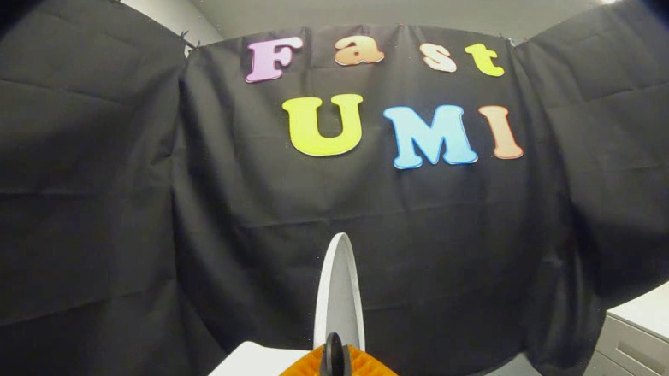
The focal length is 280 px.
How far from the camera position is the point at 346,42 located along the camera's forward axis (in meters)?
1.21

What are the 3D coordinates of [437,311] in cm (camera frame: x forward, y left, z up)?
(95.9, -41.6, -55.0)

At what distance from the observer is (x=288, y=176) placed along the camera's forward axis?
3.397 ft

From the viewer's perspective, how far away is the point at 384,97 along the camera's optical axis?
1125mm

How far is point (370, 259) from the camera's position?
98.8cm

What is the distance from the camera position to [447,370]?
92.5 centimetres

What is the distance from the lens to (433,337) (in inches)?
37.11

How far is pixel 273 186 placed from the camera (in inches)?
40.39

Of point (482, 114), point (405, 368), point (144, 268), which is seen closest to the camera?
point (144, 268)

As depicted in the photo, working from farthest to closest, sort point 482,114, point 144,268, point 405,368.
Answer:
point 482,114 → point 405,368 → point 144,268

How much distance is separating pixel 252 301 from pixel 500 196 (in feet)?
3.66

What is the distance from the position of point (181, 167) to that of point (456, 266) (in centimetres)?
118.4

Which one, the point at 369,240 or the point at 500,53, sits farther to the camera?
the point at 500,53

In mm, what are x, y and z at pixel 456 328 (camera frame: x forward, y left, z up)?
(950, -517, -654)

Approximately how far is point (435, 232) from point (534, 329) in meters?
0.82

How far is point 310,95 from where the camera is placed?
3.690 ft

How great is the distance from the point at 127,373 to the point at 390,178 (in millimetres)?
1228

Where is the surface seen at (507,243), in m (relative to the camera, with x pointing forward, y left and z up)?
(1.008, -0.737, -0.239)

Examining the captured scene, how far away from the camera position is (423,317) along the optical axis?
95.4 centimetres

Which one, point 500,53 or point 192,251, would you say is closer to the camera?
point 192,251

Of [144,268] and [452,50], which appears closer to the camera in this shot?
[144,268]

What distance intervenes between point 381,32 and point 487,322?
1660 millimetres

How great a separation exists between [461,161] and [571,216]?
23.82 inches
